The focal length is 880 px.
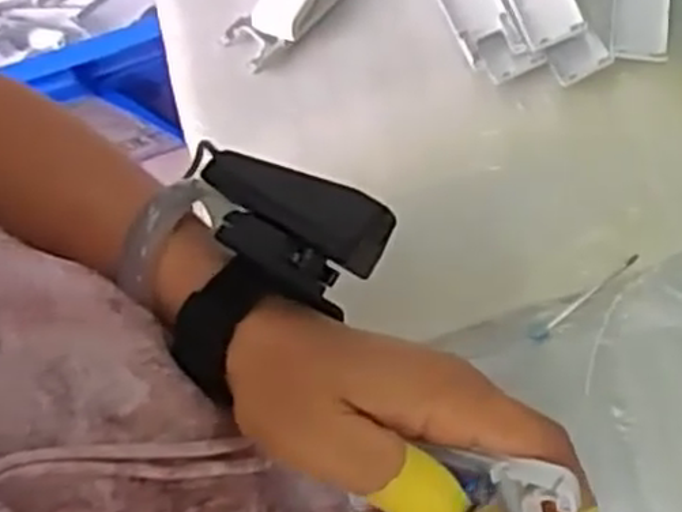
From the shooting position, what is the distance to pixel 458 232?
1.855 ft

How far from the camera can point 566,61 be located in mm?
557

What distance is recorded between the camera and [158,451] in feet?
1.017

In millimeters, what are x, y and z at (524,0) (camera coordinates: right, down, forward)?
(124, -171, 566)

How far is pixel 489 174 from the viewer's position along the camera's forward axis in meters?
0.567

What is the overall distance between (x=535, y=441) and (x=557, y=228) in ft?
0.903

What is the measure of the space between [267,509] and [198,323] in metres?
0.075

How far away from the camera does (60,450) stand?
281 millimetres

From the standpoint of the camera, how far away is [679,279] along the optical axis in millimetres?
528

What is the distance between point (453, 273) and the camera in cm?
56.1

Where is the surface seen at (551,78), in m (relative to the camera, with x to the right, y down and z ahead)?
(0.143, -0.119, 0.565)

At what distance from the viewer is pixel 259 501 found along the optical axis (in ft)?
1.147

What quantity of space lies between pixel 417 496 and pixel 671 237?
314 mm

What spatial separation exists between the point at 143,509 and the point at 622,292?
1.107ft

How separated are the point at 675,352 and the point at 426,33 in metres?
0.276

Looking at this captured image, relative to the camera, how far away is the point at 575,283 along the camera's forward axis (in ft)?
1.786

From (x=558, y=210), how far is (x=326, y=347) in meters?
0.277

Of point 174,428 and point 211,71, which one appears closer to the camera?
point 174,428

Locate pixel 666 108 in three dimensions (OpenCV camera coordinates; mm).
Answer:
(215, -97, 543)
